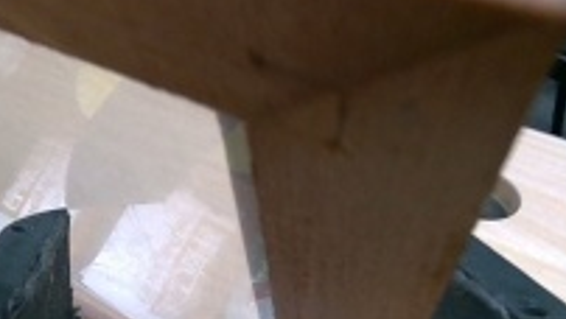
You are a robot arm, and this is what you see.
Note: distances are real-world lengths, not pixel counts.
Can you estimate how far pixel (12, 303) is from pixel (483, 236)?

0.325 metres

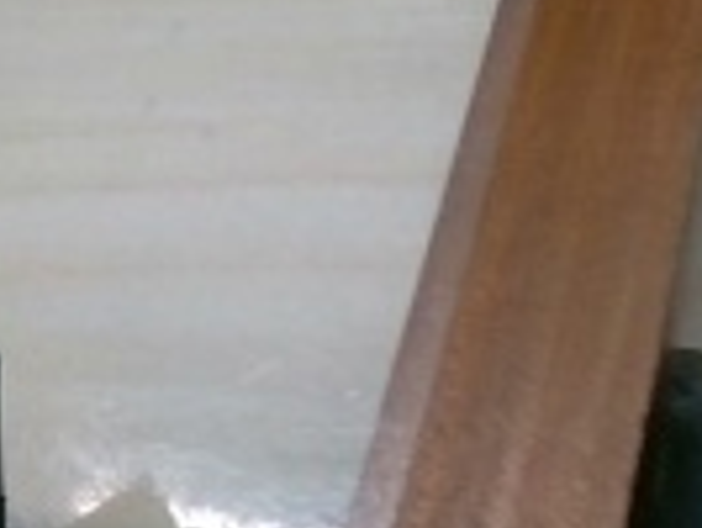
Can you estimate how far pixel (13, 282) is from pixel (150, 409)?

0.033 metres

